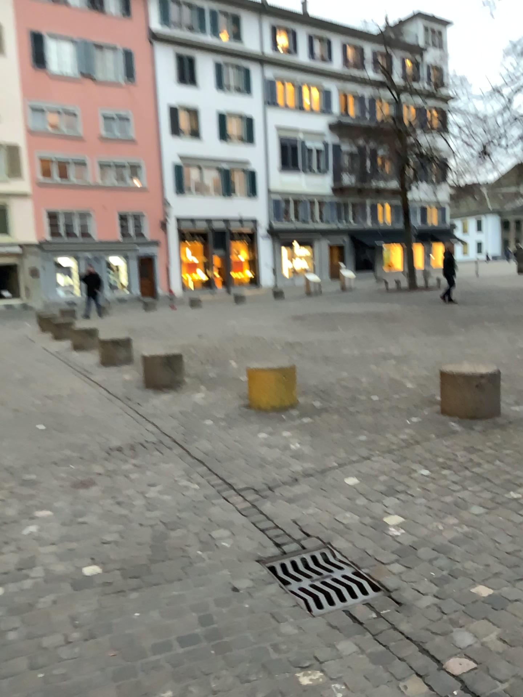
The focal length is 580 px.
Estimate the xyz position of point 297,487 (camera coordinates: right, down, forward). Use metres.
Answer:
(0.23, 0.91, 3.61)

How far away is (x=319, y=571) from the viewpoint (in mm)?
2641

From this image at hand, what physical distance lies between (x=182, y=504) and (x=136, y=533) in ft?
1.42

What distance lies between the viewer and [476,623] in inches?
85.3

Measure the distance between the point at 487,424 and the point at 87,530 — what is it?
3.05 m

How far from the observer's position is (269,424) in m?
4.84

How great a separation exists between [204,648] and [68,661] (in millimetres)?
477

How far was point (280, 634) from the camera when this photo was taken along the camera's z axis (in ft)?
7.14

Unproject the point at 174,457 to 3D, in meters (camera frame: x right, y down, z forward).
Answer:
(-0.63, 0.86, 4.28)

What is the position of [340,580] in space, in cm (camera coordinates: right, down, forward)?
(35, 106, 256)

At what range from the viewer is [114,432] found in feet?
16.0

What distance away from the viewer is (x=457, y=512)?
310 cm

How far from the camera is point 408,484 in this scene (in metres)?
3.52

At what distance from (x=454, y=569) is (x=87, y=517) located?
6.39 feet

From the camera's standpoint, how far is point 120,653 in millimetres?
2074

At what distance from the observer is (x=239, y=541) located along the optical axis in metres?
2.94
